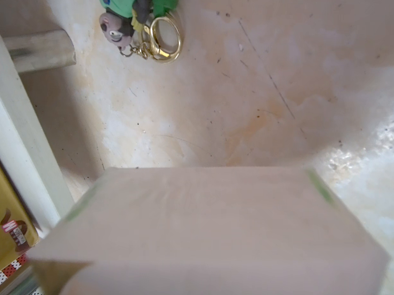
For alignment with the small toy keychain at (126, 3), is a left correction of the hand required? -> yes
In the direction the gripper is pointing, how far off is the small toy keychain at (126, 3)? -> around 79 millimeters
